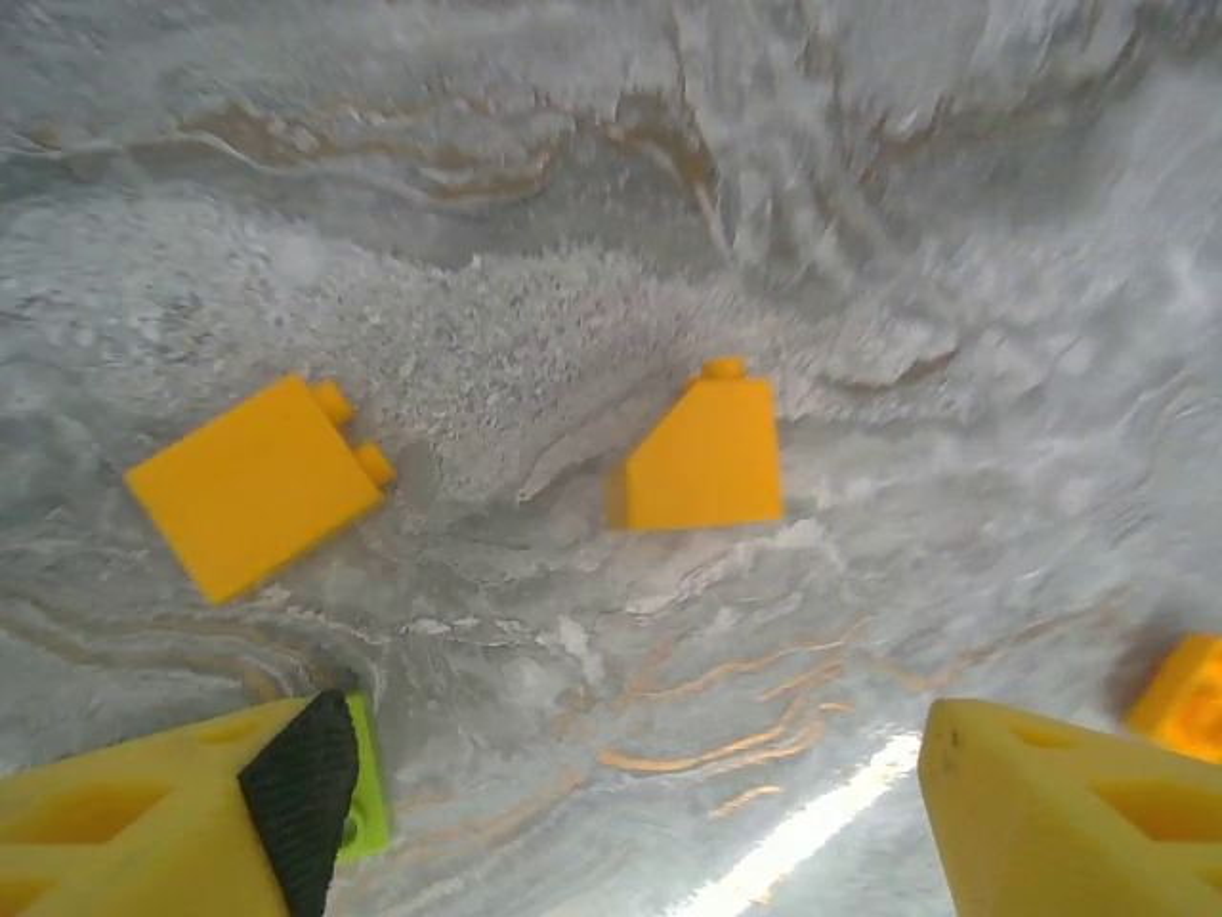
I'm wondering how far the orange square lego at pixel (x=251, y=484) is from the orange sloped lego at pixel (x=701, y=453).
A. 2.2 centimetres B. 9.0 centimetres C. 5.6 centimetres D. 3.6 centimetres
Answer:
B. 9.0 centimetres
What's the camera depth reading for the table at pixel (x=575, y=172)?
A. 18.3 centimetres B. 40.2 centimetres
Answer:
A. 18.3 centimetres
What's the minimum gripper opening that fits around the orange sloped lego at pixel (x=701, y=453)?
A. 2.9 centimetres B. 1.2 centimetres C. 1.9 centimetres
Answer:
A. 2.9 centimetres
